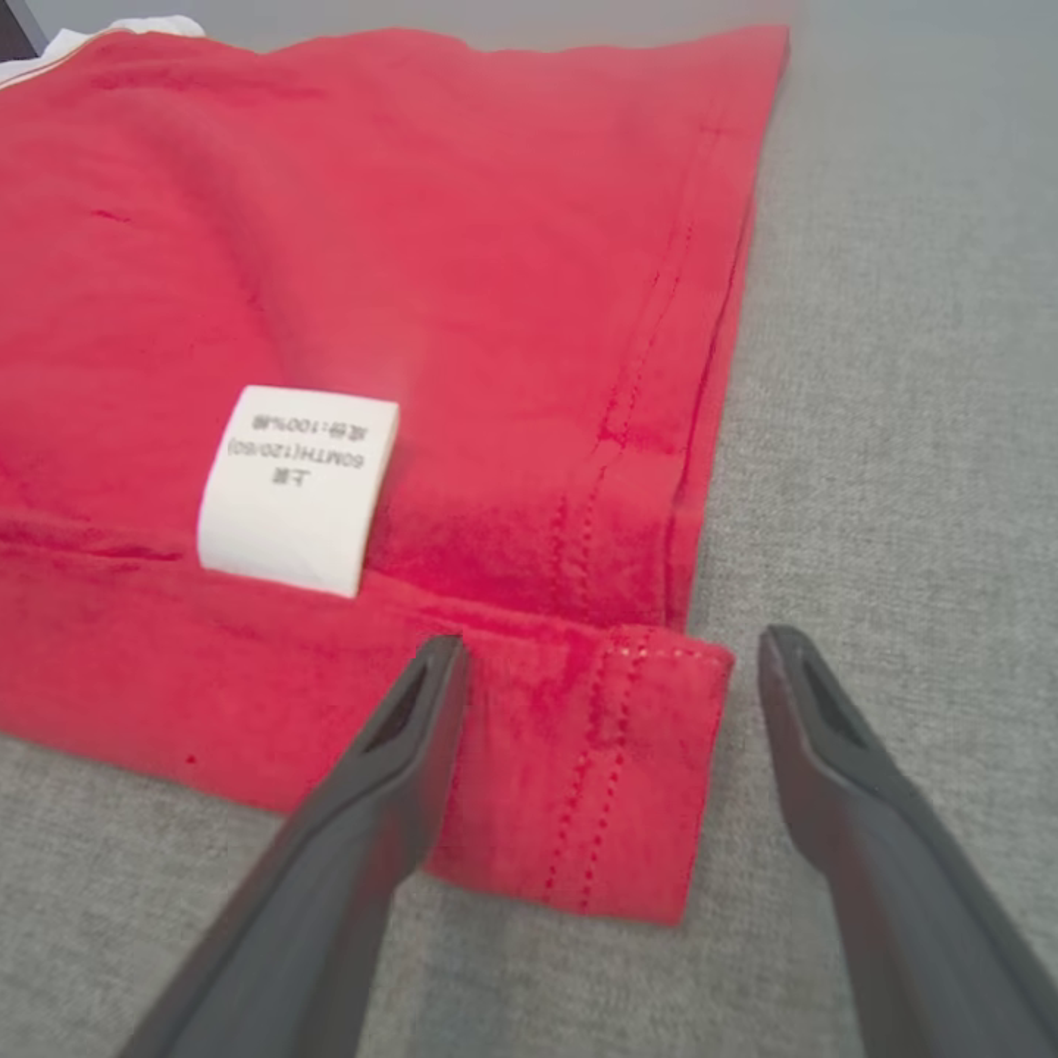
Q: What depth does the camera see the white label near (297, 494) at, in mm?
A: About 109 millimetres.
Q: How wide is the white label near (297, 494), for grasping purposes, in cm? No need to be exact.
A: Close to 3 centimetres.
